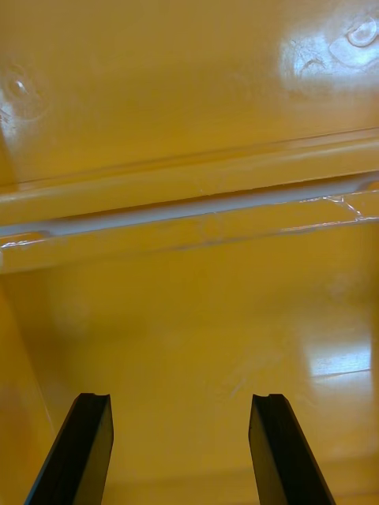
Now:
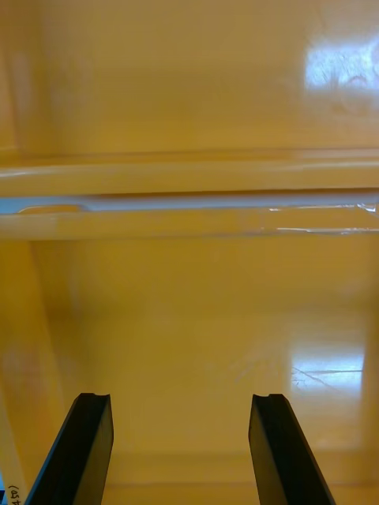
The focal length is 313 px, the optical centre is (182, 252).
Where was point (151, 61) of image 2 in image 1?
[96, 75]
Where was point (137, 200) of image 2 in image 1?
[88, 220]
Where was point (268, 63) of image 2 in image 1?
[217, 60]
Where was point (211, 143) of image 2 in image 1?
[170, 150]
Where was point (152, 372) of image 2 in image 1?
[147, 395]
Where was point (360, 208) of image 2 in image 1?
[327, 198]
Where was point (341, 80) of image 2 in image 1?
[296, 66]
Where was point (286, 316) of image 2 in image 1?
[278, 320]
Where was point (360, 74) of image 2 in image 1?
[315, 58]
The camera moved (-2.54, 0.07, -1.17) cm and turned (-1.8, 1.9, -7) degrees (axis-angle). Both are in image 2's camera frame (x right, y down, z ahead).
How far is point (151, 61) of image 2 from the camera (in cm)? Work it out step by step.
Match in image 1: (96, 75)
Lens distortion: small
Corrected for the turn = (96, 75) rotated by (1.8, -1.9, 7) degrees = (107, 50)
Parallax in x = 107 - 151 = -44 px
Pixels from centre = 107 - 182 = -75 px
Depth = (focal length * move right - pixels from centre * move ahead) / parallax = (313 * (-2.54) - (-75) * (-1.17)) / (-44) = (-795.02 - 87.75) / (-44) = -882.77 / (-44) = 20.1 cm
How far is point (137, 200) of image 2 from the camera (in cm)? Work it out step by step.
Match in image 1: (88, 220)
Lens distortion: small
Corrected for the turn = (88, 220) rotated by (1.8, -1.9, 7) degrees = (81, 198)
Parallax in x = 81 - 137 = -56 px
Pixels from centre = 81 - 182 = -101 px
Depth = (focal length * move right - pixels from centre * move ahead) / parallax = (313 * (-2.54) - (-101) * (-1.17)) / (-56) = (-795.02 - 118.17) / (-56) = -913.19 / (-56) = 16.3 cm
